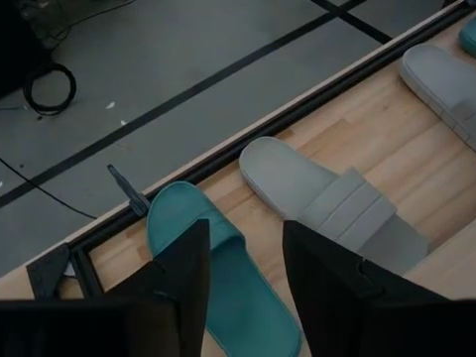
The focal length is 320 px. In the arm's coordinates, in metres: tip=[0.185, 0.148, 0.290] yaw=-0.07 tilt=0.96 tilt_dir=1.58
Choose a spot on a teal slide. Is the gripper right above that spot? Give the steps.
Teal slide: pixel (252, 326)
Going straight down, the gripper lands at: (260, 353)
Gap right in the picture: about -0.007 m
Gap up in the picture: about 0.024 m
Picture right, in the arm's axes = (cos(yaw), sin(yaw)) = (cos(-0.07), sin(-0.07)) = (0.998, -0.070)
Picture up, in the arm's axes = (-sin(yaw), cos(yaw)) = (0.070, 0.998)
Move = gap right * picture right + gap up * picture up = -0.007 * (0.998, -0.070) + 0.024 * (0.070, 0.998) = (-0.005, 0.024) m
Goal = tip + move = (0.185, 0.148) + (-0.005, 0.024) = (0.180, 0.172) m
Distance to move = sqrt((-0.005)^2 + 0.024^2) = 0.025 m
Lined up (within 0.02 m)? 0.025 >= 0.02, so no
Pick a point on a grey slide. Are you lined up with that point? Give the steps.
Grey slide: pixel (333, 202)
Going straight down, the gripper lands at: (260, 353)
Gap right in the picture: about 0.096 m
Gap up in the picture: about 0.146 m
Picture right, in the arm's axes = (cos(yaw), sin(yaw)) = (cos(-0.07), sin(-0.07)) = (0.998, -0.070)
Picture up, in the arm's axes = (-sin(yaw), cos(yaw)) = (0.070, 0.998)
Move = gap right * picture right + gap up * picture up = 0.096 * (0.998, -0.070) + 0.146 * (0.070, 0.998) = (0.106, 0.139) m
Goal = tip + move = (0.185, 0.148) + (0.106, 0.139) = (0.291, 0.287) m
Distance to move = sqrt(0.106^2 + 0.139^2) = 0.175 m
Lined up (within 0.02 m)? 0.175 >= 0.02, so no
